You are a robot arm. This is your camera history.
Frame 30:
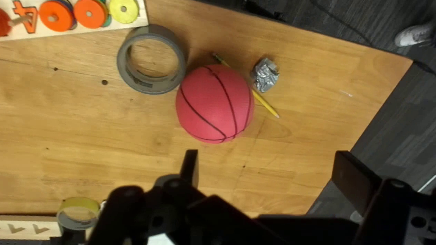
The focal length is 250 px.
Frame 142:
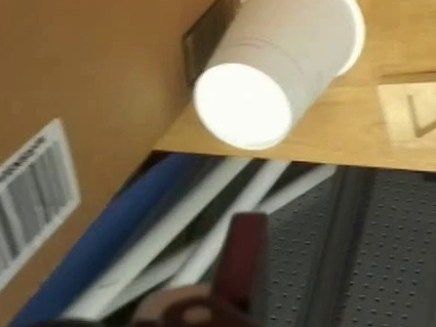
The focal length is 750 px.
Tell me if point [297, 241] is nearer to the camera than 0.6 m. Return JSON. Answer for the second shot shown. {"result": false}
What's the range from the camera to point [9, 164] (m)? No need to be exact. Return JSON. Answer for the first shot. {"result_m": 0.47}
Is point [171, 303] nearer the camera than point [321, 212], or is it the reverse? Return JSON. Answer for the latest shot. {"result": "point [171, 303]"}
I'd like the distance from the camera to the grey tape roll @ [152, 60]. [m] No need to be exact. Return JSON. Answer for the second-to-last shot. {"result_m": 0.39}
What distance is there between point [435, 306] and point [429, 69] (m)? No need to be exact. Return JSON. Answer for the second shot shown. {"result_m": 0.84}
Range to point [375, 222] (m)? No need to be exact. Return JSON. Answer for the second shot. {"result_m": 1.38}
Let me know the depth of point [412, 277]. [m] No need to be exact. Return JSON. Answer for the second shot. {"result_m": 1.30}
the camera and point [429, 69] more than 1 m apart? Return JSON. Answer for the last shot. {"result": false}
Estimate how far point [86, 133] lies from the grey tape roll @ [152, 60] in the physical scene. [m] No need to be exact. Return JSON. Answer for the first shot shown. {"result_m": 0.19}
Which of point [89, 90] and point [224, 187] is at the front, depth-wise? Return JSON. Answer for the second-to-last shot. {"result": "point [89, 90]"}
